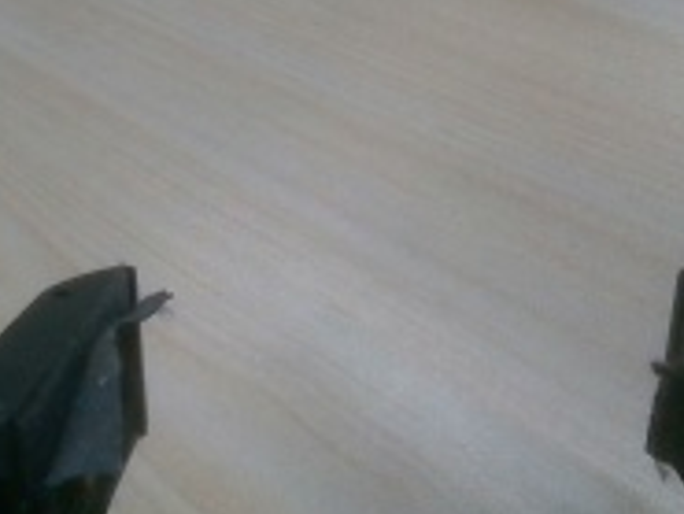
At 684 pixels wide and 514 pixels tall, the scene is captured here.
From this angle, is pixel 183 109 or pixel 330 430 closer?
pixel 330 430

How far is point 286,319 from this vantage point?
153 mm

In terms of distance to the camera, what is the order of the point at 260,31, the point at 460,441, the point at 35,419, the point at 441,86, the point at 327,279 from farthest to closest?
the point at 260,31, the point at 441,86, the point at 327,279, the point at 460,441, the point at 35,419

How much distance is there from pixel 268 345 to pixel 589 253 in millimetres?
62

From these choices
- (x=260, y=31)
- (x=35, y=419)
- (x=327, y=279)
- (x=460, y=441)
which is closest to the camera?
(x=35, y=419)

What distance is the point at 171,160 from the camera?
181 mm

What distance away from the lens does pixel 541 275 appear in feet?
0.487

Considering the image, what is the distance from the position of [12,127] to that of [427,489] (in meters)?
0.135

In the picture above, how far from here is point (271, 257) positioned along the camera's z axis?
0.162 metres

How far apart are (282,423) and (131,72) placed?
104mm

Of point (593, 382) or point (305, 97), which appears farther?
point (305, 97)

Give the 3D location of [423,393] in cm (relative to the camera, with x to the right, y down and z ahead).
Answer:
(1.4, 2.4, 14.0)

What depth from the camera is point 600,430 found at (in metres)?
0.131

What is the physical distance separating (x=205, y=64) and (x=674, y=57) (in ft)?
0.351

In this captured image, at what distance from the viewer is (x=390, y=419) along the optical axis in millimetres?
139

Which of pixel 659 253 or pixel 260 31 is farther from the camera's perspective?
pixel 260 31

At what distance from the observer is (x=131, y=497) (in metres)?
0.140

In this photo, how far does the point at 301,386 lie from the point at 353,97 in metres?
0.070

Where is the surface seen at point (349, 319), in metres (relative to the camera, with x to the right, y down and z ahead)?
(0.001, 0.012, 0.151)

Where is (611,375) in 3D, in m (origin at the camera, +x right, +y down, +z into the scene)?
(0.045, 0.020, 0.136)

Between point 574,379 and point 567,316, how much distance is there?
12mm

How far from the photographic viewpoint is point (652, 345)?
0.137 m

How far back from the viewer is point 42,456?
0.069 meters
